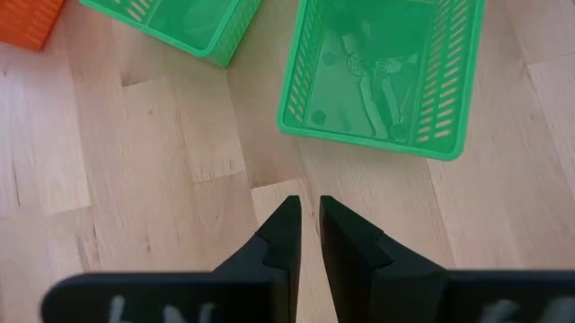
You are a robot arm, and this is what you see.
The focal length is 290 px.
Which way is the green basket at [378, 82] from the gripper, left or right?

Right

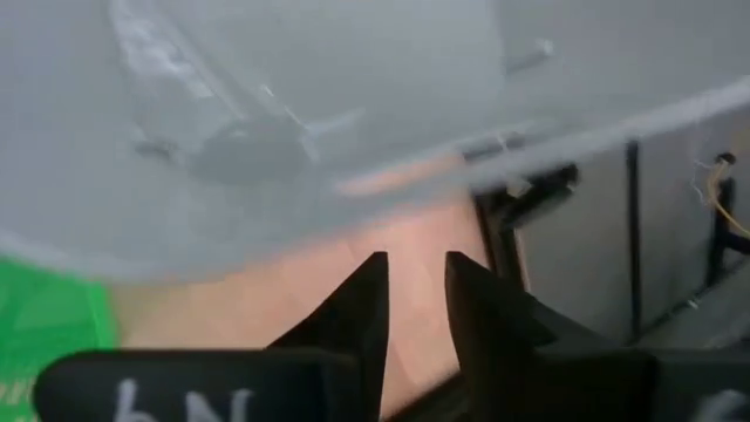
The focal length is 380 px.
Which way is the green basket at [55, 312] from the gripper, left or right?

Left

